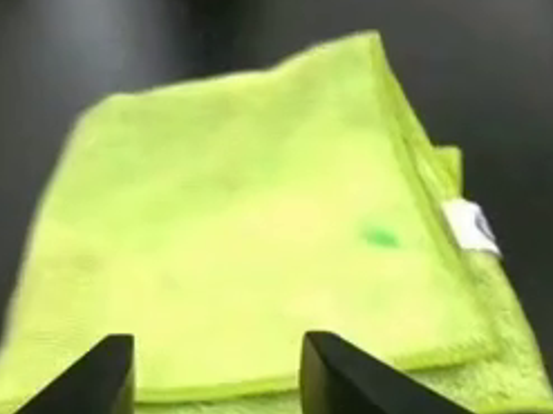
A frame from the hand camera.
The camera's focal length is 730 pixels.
Point (130, 88) is more remote from the camera than point (106, 247) by 0.093 m.
In the comparison between point (287, 23) and point (294, 327), the closer to the camera is point (294, 327).
From the viewpoint of this photo, point (267, 101) is 0.309 m away.
The camera's distance to point (392, 406) comes out to 0.082 m.
In the real scene, point (392, 406) and point (106, 247) are separated by 0.185 m, point to point.
The distance from the camera to point (457, 211) is 0.256 m.
